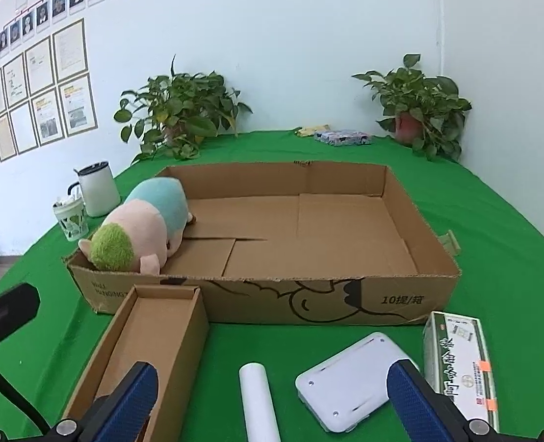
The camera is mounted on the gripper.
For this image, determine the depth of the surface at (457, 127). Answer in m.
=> 0.944
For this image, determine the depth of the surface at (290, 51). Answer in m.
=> 1.180
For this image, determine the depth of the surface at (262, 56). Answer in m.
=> 1.208
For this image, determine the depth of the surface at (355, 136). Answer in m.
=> 1.079
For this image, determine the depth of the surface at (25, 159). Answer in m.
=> 1.597
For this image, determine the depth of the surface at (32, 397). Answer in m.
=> 0.208
